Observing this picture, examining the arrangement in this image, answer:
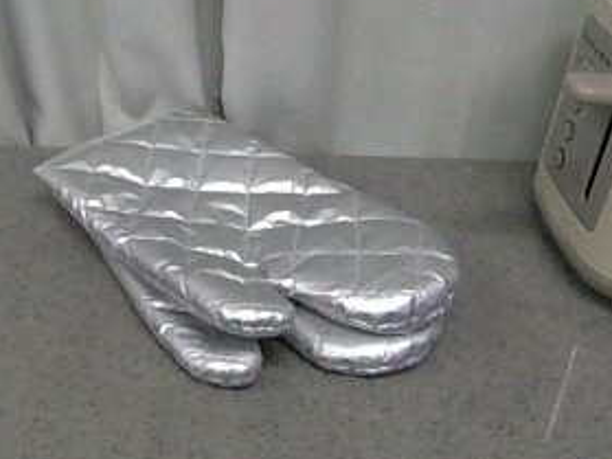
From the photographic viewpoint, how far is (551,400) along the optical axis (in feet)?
1.656

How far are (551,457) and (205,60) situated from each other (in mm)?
365

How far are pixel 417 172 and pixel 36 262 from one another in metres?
0.303

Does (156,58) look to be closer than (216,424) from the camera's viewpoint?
No

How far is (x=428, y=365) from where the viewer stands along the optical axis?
1.703 ft

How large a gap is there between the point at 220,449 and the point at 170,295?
0.093 metres

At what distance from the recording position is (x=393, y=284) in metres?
0.501

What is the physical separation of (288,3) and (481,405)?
0.982 feet

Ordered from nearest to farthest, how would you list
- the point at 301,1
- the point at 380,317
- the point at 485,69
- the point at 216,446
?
1. the point at 216,446
2. the point at 380,317
3. the point at 301,1
4. the point at 485,69

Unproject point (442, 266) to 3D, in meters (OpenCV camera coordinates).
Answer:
(0.076, 0.021, 0.515)

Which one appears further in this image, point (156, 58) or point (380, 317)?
point (156, 58)

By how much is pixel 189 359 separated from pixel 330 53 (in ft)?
0.895

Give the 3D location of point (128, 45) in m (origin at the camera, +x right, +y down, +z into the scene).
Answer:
(-0.129, -0.134, 0.624)

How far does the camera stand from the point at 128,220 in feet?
1.784

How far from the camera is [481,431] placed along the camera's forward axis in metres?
0.480

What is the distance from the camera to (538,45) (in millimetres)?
656

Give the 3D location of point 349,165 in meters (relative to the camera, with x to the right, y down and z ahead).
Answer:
(0.033, -0.050, 0.692)

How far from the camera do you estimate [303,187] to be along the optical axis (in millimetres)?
587

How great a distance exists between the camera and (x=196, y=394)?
47.8 cm

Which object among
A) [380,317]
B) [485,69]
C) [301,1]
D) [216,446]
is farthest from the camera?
[485,69]

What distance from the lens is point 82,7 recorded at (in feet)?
2.050

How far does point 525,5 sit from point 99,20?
0.305 m

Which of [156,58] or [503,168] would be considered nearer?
[156,58]
